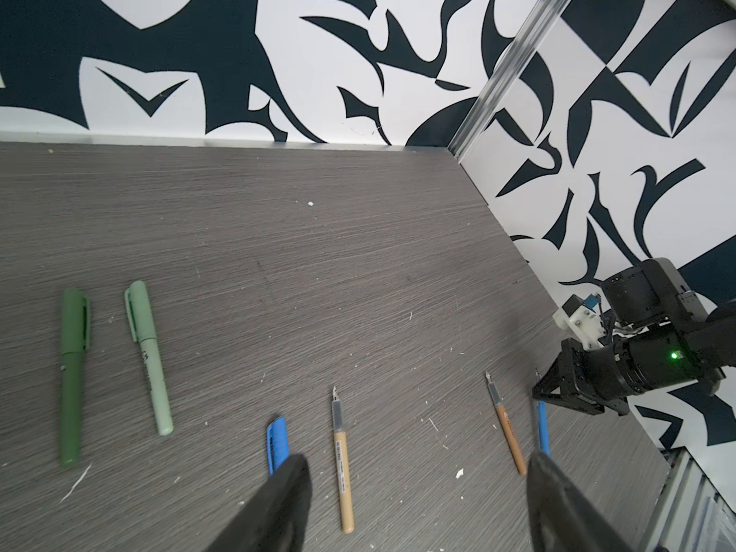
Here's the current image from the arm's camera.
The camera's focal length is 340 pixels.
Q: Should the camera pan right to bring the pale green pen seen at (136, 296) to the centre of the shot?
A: no
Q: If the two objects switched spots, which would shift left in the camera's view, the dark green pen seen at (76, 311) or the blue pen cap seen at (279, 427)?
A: the blue pen cap
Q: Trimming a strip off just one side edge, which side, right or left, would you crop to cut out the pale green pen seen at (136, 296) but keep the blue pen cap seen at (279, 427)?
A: left
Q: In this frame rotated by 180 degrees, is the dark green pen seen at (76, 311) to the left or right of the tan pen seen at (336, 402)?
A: right
